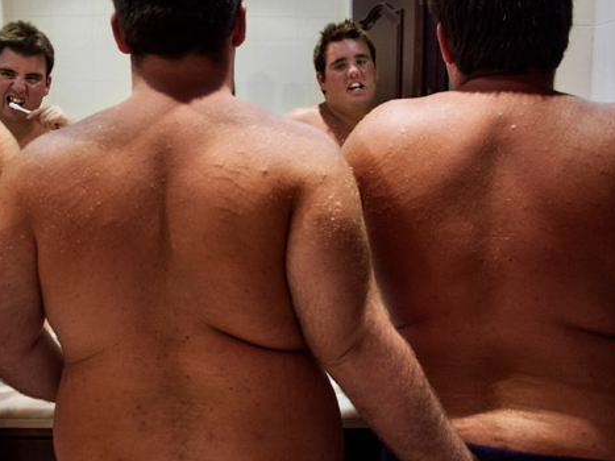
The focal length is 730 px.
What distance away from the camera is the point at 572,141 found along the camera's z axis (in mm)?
836

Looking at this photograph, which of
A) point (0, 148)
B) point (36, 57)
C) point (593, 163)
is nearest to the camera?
point (593, 163)

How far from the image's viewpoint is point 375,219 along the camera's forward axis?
2.86ft

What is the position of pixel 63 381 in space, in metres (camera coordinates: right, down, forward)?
(-0.27, 0.17, 0.78)

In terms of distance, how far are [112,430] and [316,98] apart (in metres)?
2.63

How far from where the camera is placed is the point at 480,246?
2.77ft

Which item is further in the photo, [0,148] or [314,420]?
[0,148]

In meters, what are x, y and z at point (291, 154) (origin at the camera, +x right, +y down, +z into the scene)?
(-0.02, -0.07, 0.70)

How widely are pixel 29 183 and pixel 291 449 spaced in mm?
384

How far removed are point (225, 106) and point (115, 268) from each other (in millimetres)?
194

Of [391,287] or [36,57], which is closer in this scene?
[391,287]

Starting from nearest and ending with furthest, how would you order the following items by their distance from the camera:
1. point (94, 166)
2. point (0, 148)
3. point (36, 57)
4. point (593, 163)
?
point (94, 166), point (593, 163), point (0, 148), point (36, 57)

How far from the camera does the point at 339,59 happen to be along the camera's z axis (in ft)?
6.74

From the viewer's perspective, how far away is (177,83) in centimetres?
72

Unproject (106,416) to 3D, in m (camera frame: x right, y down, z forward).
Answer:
(-0.21, 0.20, 0.74)

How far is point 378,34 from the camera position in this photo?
8.83 ft

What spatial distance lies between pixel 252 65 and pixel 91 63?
0.69m

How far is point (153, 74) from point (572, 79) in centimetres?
122

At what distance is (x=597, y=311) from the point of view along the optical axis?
0.87 meters

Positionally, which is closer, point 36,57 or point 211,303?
point 211,303

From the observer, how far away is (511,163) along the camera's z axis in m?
0.84

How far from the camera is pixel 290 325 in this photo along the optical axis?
0.75 metres
